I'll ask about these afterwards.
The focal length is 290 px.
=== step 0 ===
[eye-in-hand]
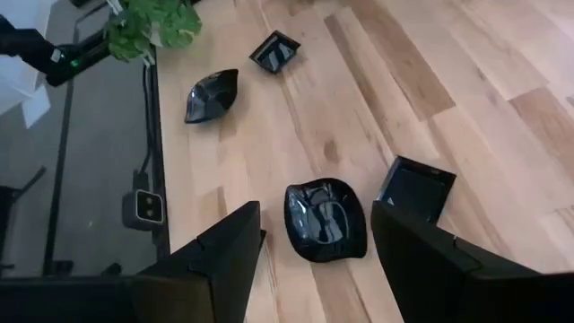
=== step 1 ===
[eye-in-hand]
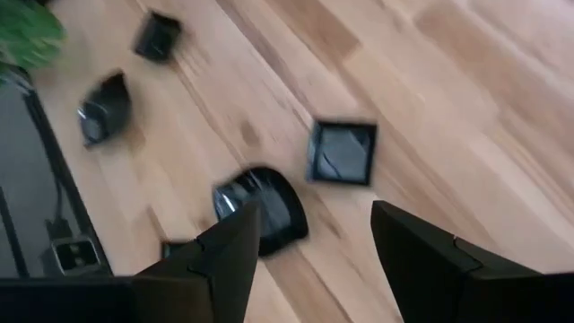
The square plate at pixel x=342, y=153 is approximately 60mm in width.
